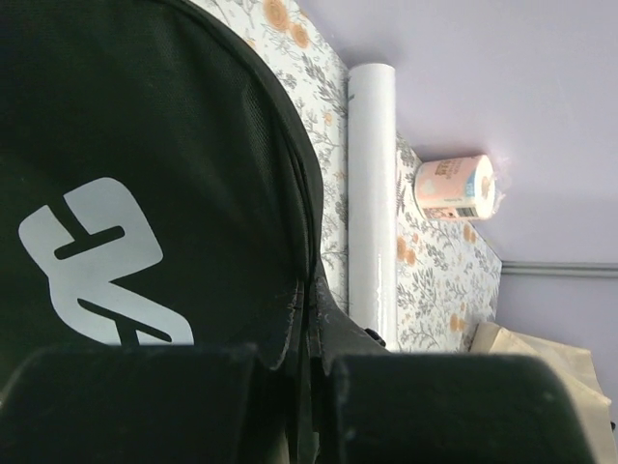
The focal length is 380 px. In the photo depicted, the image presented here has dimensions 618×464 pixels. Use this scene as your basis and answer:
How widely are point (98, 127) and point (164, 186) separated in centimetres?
4.2

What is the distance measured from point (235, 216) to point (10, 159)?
5.52 inches

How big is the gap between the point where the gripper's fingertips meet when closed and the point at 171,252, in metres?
0.08

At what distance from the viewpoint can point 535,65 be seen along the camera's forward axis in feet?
1.50

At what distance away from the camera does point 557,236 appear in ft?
2.71

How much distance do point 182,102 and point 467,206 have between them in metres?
0.55

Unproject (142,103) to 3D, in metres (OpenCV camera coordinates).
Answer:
(-0.074, -0.058, 0.165)

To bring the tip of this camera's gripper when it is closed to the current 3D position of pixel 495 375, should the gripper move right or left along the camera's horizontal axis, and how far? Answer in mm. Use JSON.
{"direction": "right", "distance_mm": 18}

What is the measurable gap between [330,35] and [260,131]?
1.406 ft

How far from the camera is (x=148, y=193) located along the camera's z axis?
0.18 metres

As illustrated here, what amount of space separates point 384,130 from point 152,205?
0.37 m

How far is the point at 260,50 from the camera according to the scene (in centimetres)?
42.2

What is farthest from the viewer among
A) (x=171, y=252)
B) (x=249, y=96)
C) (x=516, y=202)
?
(x=516, y=202)

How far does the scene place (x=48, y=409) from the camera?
3.1 cm

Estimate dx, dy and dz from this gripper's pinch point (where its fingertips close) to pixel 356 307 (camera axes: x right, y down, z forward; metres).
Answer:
(0.063, 0.076, 0.346)

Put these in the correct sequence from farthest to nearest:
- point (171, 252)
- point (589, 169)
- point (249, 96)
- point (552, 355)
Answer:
point (552, 355) > point (589, 169) > point (171, 252) > point (249, 96)

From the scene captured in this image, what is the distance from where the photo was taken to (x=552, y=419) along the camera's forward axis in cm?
3.0

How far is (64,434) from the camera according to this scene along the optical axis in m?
0.03

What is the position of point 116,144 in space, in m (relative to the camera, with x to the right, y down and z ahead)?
(-0.093, -0.044, 0.180)

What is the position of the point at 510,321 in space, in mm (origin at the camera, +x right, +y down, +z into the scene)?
(536, 230, 1000)

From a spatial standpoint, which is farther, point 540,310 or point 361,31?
point 540,310

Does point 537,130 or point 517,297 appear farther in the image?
point 517,297

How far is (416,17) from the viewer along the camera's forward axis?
0.45m

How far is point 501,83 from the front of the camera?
49.8cm

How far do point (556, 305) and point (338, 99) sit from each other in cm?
80.7

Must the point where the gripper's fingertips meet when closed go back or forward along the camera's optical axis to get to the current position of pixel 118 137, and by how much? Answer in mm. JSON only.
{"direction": "forward", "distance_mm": 29}

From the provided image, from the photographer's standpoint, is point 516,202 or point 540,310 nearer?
point 516,202
